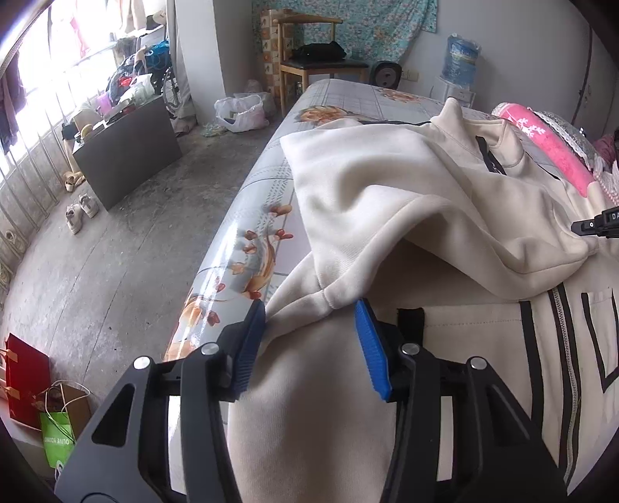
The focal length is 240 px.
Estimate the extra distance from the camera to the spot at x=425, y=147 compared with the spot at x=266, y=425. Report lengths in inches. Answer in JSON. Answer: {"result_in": 2.9}
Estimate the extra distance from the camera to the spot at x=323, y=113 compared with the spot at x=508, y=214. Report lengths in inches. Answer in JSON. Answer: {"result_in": 5.7}
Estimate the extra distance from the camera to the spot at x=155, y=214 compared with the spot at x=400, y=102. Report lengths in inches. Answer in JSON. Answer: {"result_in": 19.3}
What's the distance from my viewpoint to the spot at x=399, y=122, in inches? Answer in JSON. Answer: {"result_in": 12.1}
